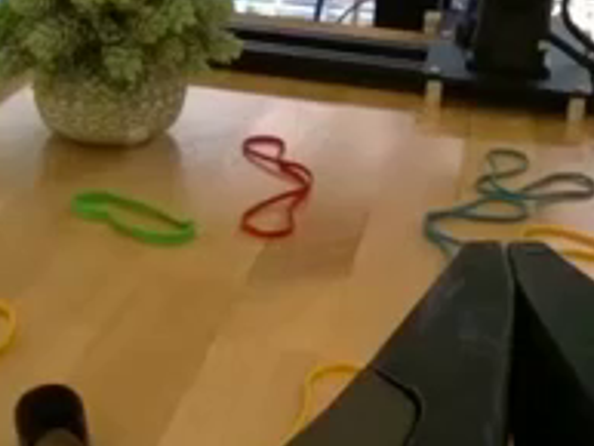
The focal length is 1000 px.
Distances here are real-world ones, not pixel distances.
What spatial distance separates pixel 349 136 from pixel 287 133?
0.04m

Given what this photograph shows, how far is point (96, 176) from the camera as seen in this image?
578 millimetres

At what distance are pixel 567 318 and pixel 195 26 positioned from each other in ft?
1.65

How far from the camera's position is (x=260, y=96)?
715 mm

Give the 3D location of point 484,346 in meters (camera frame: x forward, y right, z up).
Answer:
(0.078, 0.015, -0.009)

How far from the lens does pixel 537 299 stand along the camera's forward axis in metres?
0.09

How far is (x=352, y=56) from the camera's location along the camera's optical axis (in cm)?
76.2

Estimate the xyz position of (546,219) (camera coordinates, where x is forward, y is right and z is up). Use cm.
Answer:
(56.0, 14.2, 0.2)

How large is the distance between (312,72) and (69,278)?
33.7 cm

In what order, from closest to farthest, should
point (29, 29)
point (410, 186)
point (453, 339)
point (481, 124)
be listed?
1. point (453, 339)
2. point (29, 29)
3. point (410, 186)
4. point (481, 124)

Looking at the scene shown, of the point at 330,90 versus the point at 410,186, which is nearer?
the point at 410,186

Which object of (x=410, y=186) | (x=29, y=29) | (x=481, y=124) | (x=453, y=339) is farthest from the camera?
(x=481, y=124)

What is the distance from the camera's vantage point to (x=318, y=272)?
19.35 inches

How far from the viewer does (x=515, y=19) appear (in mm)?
714

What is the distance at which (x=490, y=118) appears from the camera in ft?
2.31

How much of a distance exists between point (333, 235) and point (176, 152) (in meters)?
0.14

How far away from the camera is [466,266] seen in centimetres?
9.7

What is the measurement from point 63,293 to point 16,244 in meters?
0.06

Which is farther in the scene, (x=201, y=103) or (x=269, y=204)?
(x=201, y=103)

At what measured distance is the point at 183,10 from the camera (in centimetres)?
55.4

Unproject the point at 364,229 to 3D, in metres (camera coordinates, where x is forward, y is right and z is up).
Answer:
(0.536, 0.037, -0.002)

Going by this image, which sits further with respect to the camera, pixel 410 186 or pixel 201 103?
pixel 201 103
